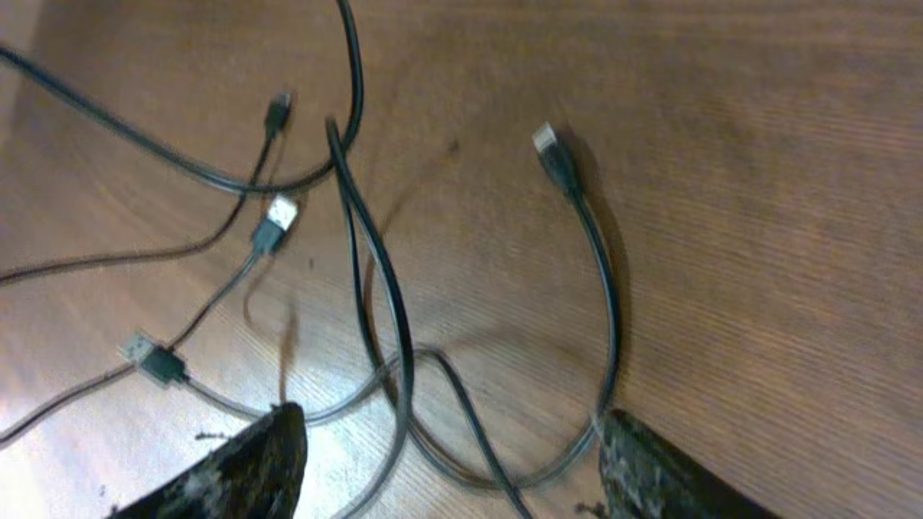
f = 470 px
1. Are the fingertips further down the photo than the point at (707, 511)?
No.
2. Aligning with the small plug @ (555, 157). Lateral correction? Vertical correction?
Right: 1.4 inches and up: 1.3 inches.
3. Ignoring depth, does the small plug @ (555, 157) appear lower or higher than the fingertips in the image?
Higher.
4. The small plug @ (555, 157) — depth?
6.7 inches.
